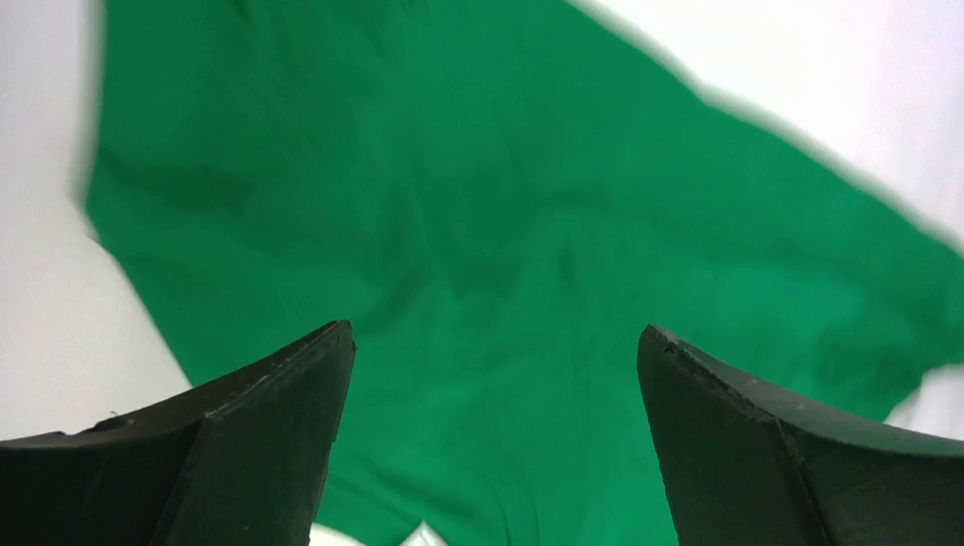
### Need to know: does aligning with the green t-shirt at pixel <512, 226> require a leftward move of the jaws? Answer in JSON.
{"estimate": false}

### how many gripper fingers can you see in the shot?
There are two gripper fingers in view.

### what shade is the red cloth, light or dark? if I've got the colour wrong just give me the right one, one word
Green

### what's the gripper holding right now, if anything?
Nothing, its jaws are open and empty.

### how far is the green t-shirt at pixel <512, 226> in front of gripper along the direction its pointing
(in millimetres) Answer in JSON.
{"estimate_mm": 108}

